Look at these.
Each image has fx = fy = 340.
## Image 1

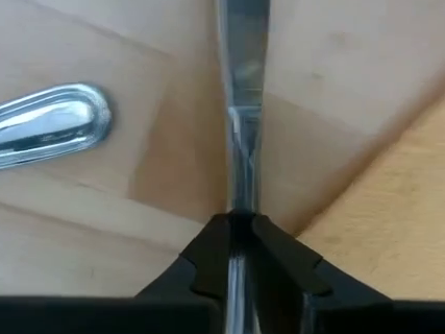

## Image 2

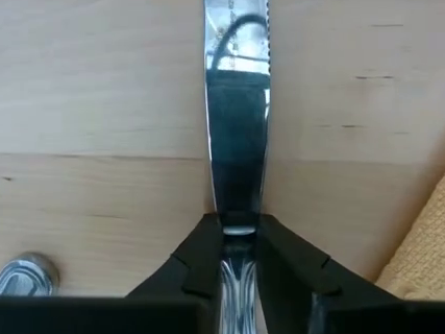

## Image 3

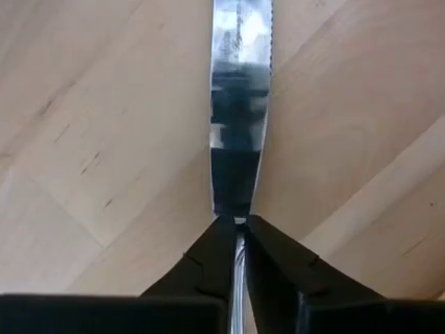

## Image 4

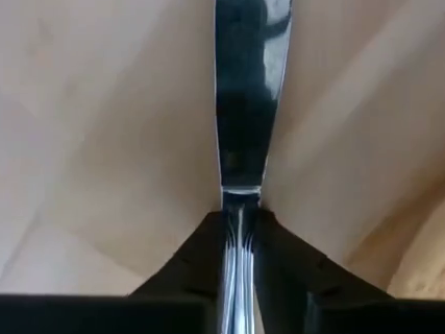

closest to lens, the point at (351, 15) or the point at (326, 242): point at (351, 15)
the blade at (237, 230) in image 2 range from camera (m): 0.090
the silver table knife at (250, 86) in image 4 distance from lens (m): 0.084
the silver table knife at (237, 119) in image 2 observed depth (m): 0.084
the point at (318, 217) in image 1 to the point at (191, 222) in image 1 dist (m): 0.043
